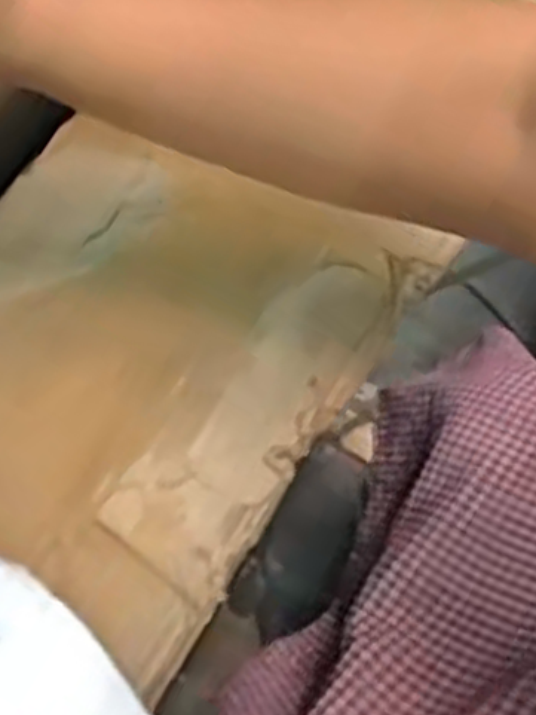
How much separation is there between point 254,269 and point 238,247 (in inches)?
0.57

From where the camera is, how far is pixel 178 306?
18.24 inches

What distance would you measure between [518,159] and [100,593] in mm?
234

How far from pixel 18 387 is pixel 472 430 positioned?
31.0 centimetres

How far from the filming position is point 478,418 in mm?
647

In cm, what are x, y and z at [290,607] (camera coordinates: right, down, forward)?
(2.5, 24.3, 105.3)

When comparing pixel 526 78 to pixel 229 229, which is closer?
pixel 526 78

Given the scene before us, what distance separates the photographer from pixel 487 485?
61.2cm

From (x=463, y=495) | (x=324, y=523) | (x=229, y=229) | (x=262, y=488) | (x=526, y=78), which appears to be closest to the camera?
(x=526, y=78)

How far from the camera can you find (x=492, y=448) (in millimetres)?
626

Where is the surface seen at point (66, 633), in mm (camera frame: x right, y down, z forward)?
(-69, 93, 375)

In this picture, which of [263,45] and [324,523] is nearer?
[263,45]

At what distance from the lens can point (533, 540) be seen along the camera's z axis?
22.71 inches

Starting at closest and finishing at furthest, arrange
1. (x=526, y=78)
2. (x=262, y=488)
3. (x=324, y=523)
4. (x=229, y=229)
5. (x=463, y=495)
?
(x=526, y=78)
(x=262, y=488)
(x=229, y=229)
(x=463, y=495)
(x=324, y=523)

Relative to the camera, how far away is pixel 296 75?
330mm

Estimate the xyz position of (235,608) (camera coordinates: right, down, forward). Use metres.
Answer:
(-0.031, 0.250, 1.086)

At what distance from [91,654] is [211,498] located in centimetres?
7.5

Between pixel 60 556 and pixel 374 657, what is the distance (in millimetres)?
225

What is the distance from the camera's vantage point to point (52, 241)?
486 mm

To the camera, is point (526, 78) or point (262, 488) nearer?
point (526, 78)

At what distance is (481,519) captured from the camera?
0.600 m

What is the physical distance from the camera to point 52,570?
16.37 inches

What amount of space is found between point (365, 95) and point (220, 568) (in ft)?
0.644
